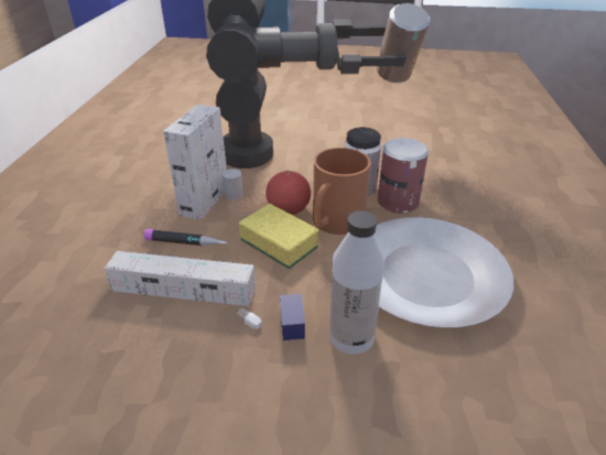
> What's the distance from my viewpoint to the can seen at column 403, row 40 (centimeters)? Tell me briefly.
Approximately 77.3 cm.
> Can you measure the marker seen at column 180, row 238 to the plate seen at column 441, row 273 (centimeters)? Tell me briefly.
~39.4 cm
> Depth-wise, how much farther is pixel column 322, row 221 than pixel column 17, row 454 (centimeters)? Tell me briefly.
24.6 cm farther.
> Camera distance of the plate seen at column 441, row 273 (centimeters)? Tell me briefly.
Maybe 69.0 cm.
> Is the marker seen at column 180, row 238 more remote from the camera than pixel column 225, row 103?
no
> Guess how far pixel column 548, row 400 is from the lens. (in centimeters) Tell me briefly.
It's roughly 53.3 cm from the lens.
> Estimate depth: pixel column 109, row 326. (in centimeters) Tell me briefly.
Somewhere near 62.0 cm.
